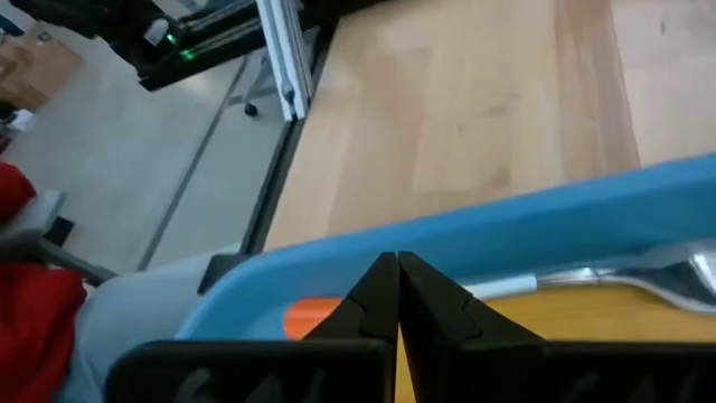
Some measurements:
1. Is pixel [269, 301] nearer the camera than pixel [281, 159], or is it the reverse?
Pixel [269, 301]
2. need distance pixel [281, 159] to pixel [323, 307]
11.5 centimeters
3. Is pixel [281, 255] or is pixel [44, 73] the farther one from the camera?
Pixel [44, 73]
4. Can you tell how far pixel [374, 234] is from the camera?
14.3 centimeters
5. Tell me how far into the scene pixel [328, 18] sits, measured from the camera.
29.4 centimeters
